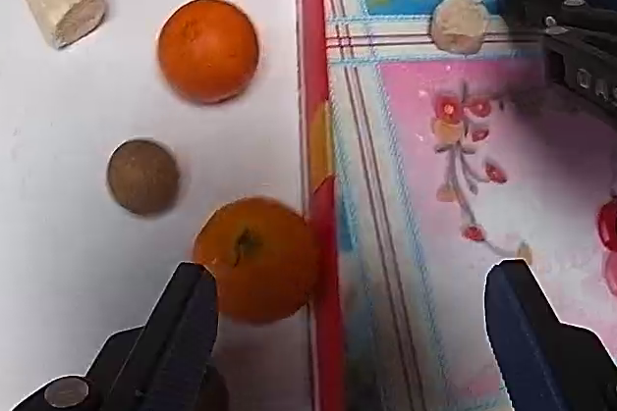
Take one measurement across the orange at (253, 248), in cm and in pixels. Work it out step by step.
Physical size ≈ 3.4 cm
Edge pixels: (230, 203), (289, 315)
Size in pixels = √((289 - 230)² + (315 - 203)²) = 127 px
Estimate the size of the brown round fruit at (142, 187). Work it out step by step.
Physical size ≈ 2.2 cm
Edge pixels: (142, 138), (142, 215)
Size in pixels = 215 - 138 = 77 px
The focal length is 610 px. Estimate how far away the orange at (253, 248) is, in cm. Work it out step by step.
Distance from the camera = focal length × physical size / size in pixels = 610 × 3.4 / 127 = 16.3 cm
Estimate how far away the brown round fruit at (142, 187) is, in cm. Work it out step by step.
Distance from the camera = focal length × physical size / size in pixels = 610 × 2.2 / 77 = 17.4 cm
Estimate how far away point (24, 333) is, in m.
0.15
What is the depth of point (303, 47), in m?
0.21
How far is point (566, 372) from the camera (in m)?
0.08
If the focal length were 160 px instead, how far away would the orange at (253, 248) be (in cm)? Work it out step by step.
Distance from the camera = focal length × physical size / size in pixels = 160 × 3.4 / 127 = 4.3 cm
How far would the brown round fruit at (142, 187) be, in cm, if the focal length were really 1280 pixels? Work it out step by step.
Distance from the camera = focal length × physical size / size in pixels = 1280 × 2.2 / 77 = 36.6 cm
